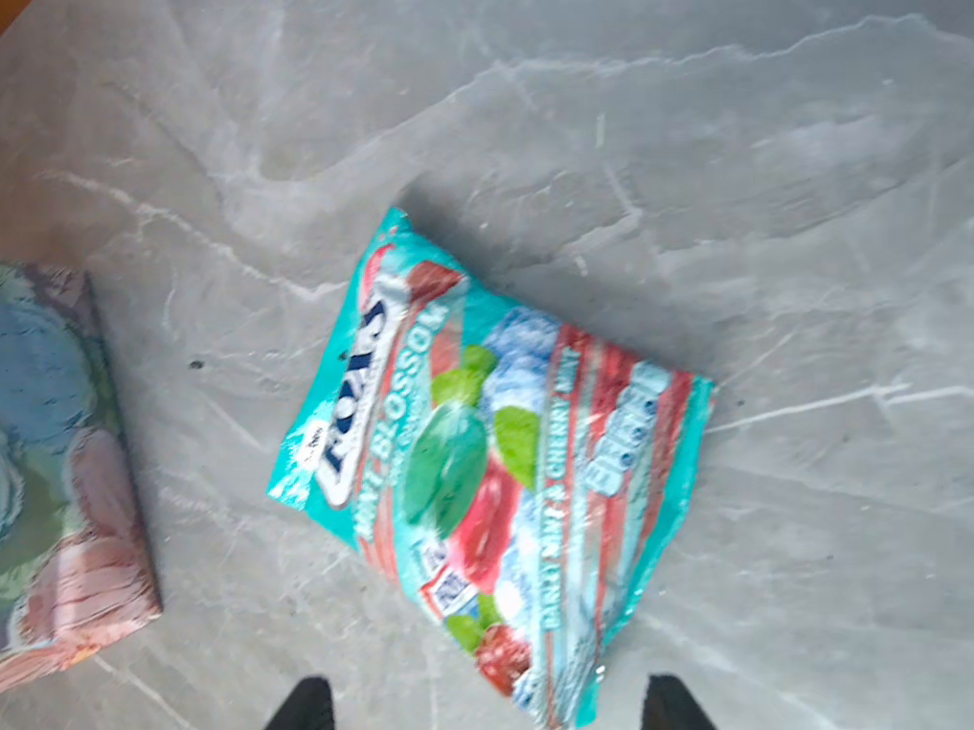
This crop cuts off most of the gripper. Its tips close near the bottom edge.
* **the teal packet at (491,448) from gripper fingertips:** 123 mm
